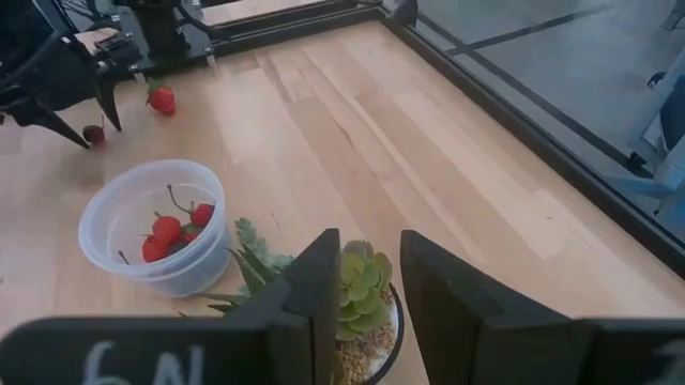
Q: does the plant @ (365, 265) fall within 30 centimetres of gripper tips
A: yep
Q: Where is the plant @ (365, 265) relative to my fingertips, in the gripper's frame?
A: 0.6 centimetres to the right, 7.7 centimetres down and 11.3 centimetres forward
